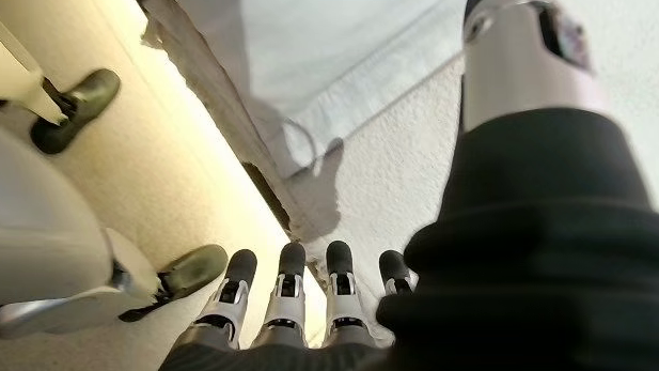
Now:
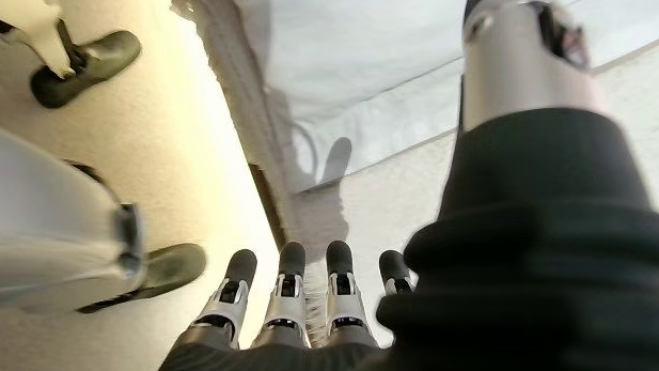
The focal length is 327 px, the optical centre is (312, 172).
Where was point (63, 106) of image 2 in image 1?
[64, 149]
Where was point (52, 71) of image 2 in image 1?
[48, 120]
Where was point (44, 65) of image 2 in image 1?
[39, 118]
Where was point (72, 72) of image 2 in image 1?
[65, 117]
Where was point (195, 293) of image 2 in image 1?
hidden
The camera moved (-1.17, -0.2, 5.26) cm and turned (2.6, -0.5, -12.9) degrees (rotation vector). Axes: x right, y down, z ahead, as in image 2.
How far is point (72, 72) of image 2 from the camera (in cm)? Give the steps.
In image 1: (65, 117)
Lens distortion: small
With the camera's turn undone = (65, 117) rotated by (-2.6, 0.5, 12.9) degrees = (88, 80)
Disparity in x = 88 - 72 = 16 px
Pixels from centre = 88 - 312 = -224 px
Depth = (focal length · move right - pixels from centre · move ahead) / disparity = (327 · (-1.17) - (-224) · 5.26) / 16 = (-382.59 - (-1178.24)) / 16 = 795.65 / 16 = 49.7 cm
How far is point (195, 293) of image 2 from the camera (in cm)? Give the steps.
In image 1: hidden, so can't triangulate
Estimated depth ≈ 48.7 cm
